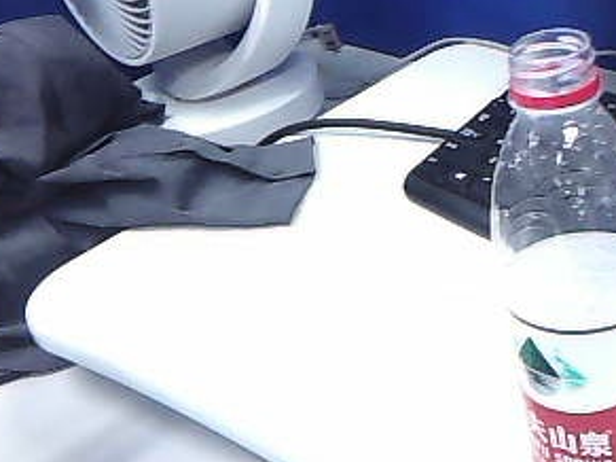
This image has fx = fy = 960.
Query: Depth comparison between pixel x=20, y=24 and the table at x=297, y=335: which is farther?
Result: Pixel x=20, y=24.
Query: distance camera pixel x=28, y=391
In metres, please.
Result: 0.662 m.
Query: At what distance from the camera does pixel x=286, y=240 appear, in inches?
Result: 26.1 in.
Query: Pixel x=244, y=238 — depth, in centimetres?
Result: 67.5 cm.
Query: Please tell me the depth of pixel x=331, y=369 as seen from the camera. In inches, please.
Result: 21.5 in.
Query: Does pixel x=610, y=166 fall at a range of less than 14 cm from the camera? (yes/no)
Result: No.
